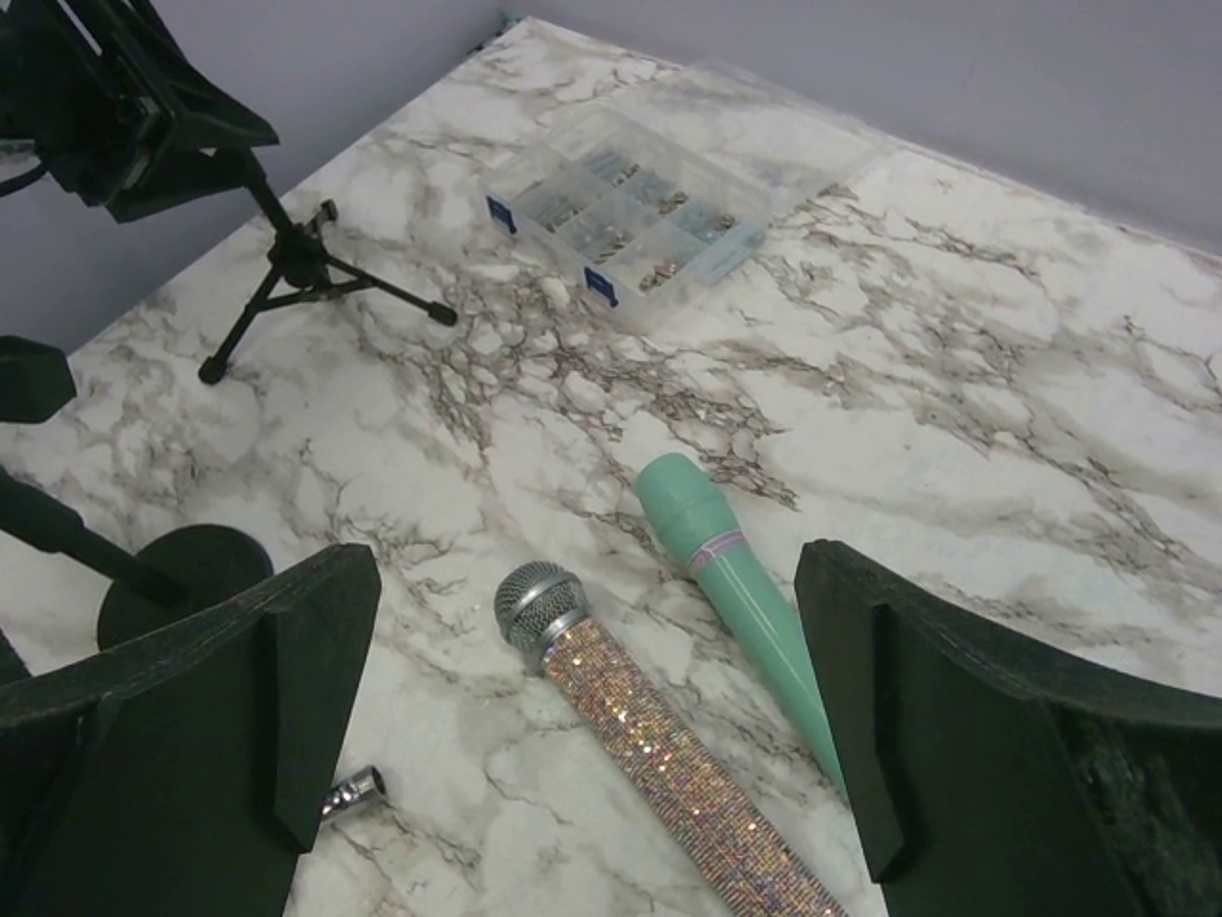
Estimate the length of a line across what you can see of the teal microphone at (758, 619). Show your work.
Physical size ≈ 3.3 cm
Edges: (735, 636), (786, 599)
Size in the image = √((786 - 735)² + (636 - 599)²) = 63 px
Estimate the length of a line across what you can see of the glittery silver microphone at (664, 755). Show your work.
Physical size ≈ 3.6 cm
Edges: (632, 781), (691, 734)
Size in the image = √((691 - 632)² + (781 - 734)²) = 75 px
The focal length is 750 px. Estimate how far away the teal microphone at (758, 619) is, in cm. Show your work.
Depth = focal length × physical size / size in the image = 750 × 3.3 / 63 = 39.3 cm
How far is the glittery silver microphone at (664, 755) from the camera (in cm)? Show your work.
Depth = focal length × physical size / size in the image = 750 × 3.6 / 75 = 36.0 cm
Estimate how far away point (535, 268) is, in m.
0.590
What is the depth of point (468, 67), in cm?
75.3
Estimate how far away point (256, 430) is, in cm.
54.2
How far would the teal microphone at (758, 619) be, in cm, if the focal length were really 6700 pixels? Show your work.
Depth = focal length × physical size / size in the image = 6700 × 3.3 / 63 = 351.0 cm
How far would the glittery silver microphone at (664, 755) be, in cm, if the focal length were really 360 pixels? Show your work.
Depth = focal length × physical size / size in the image = 360 × 3.6 / 75 = 17.3 cm
